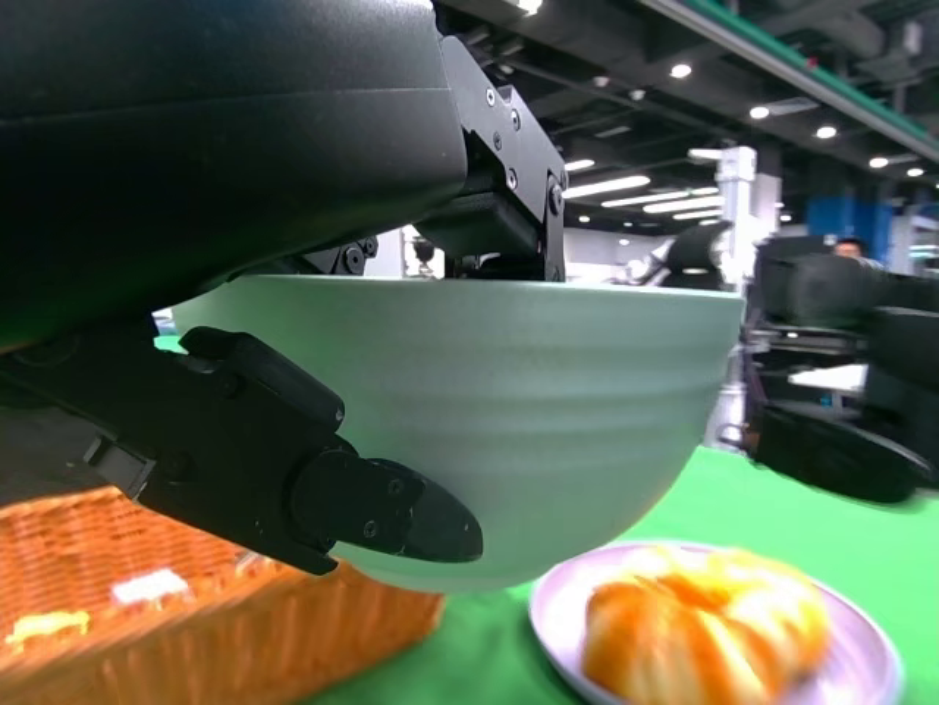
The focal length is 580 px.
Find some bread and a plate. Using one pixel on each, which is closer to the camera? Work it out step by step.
Bread: pixel (722, 627), depth ≈ 27.4 cm
Plate: pixel (861, 671), depth ≈ 30.8 cm
Depths: 27.4 < 30.8
Answer: bread
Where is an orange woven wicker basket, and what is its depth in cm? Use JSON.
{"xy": [266, 635], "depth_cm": 27.5}
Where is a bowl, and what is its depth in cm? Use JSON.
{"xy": [555, 403], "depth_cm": 11.1}
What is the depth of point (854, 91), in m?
4.93
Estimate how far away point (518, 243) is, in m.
0.12
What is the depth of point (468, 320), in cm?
10.2
